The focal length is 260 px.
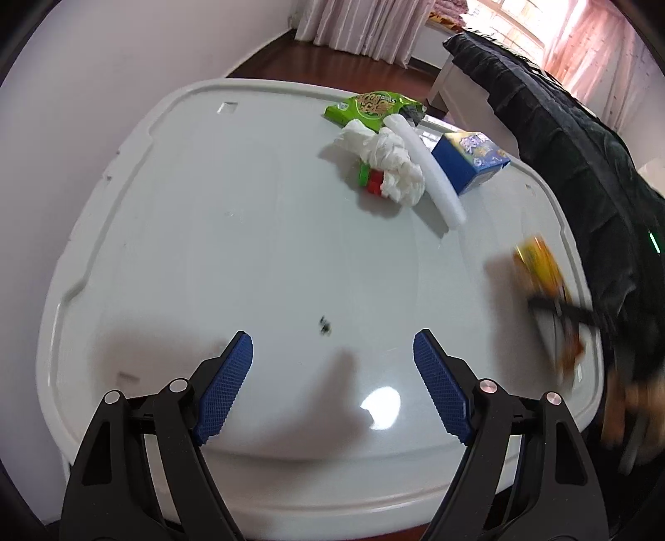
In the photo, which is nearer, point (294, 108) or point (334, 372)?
point (334, 372)

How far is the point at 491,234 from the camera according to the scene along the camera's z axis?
0.235 meters

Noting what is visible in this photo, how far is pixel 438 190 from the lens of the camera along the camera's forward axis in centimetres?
19.5

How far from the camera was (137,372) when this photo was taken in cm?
11.3

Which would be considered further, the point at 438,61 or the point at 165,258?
the point at 438,61

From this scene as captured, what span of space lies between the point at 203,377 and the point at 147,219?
5.83 inches

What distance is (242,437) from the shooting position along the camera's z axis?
0.115 metres

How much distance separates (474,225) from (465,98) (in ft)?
3.114

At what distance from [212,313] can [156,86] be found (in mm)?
648

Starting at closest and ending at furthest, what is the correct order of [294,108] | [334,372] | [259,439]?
[259,439] → [334,372] → [294,108]

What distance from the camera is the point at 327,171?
21.3 centimetres

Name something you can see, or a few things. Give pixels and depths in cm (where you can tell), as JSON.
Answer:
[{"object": "pouch", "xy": [540, 266], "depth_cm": 17.9}, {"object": "dark quilted cover", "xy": [582, 137]}, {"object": "white foam tube", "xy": [428, 167], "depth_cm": 18.9}, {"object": "white wall", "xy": [83, 83]}, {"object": "blue carton", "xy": [470, 160], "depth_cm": 20.0}, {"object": "green snack bag", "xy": [370, 109], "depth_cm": 22.7}]

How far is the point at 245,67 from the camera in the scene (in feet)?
2.683

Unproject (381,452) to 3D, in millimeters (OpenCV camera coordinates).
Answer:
(29, 113, 127)

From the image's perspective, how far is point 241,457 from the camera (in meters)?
0.109

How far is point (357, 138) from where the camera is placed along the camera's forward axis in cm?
18.6

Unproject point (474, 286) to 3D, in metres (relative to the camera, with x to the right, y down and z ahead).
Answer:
(0.121, 0.013, 0.199)

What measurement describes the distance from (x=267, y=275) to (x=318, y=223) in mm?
56
